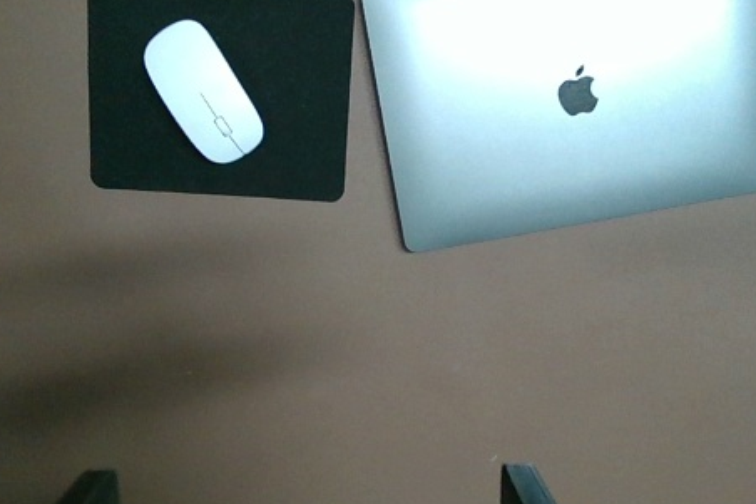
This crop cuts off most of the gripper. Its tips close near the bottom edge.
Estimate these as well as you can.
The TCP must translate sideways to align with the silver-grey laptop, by 18.0 cm right.
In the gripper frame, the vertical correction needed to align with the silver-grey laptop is 14.9 cm up.
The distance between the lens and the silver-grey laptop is 50.2 cm.
